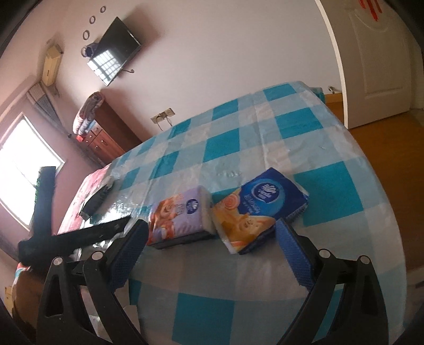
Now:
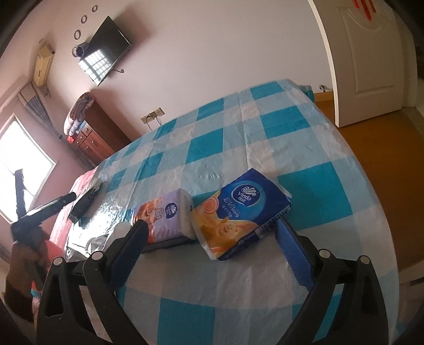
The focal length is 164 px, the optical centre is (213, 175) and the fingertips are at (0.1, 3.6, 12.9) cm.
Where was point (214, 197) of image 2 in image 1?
[234, 194]
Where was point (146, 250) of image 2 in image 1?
[164, 246]
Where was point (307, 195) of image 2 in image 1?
[322, 193]
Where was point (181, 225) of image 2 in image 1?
[203, 220]
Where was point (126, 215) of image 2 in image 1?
[142, 212]
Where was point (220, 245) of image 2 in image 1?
[240, 240]
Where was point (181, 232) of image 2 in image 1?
[203, 227]
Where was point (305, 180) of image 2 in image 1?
[320, 178]
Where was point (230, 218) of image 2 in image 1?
[251, 214]
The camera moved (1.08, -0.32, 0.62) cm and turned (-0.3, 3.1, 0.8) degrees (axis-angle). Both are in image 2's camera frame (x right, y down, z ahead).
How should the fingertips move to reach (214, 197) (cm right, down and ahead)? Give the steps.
Same point in image 1: (234, 194)
Lens distortion: too large to triangulate
Depth by eye: about 13.8 cm
Right of the camera = (x - centre x) * depth / focal length = (214 - 213) * 13.8 / 164 = 0.1 cm
Down from the camera = (y - centre y) * depth / focal length = (197 - 175) * 13.8 / 164 = 1.9 cm
From the fingertips = (right, down, depth) - fingertips = (0.1, 1.9, 13.8) - (0.1, 3.6, 12.9) = (0.0, -1.7, 0.9) cm
If I closed now, would that point be between the fingertips? maybe
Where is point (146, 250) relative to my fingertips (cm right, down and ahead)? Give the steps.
Same point in image 1: (164, 246)
Lens distortion: too large to triangulate
Depth by eye: about 14.9 cm
Right of the camera: about -7.1 cm
Down from the camera: about 7.9 cm
From the fingertips = (right, down, depth) - fingertips = (-7.1, 7.9, 14.9) - (0.1, 3.6, 12.9) = (-7.2, 4.3, 2.0) cm
If I closed now, would that point be between the fingertips? no
